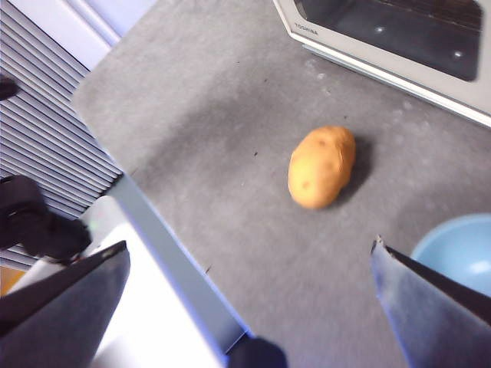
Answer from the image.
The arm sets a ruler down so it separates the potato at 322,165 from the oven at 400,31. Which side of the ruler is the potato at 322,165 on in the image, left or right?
Left.

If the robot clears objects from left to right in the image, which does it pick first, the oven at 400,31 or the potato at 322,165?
The potato.

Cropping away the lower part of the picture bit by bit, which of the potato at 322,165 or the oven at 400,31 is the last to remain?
The oven.

